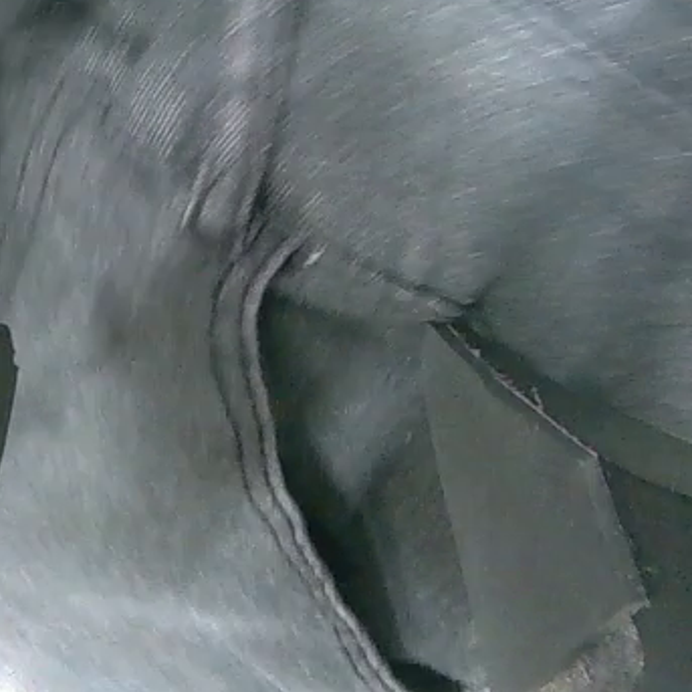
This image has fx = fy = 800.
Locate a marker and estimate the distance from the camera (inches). Marker not found
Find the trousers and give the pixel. column 101, row 408
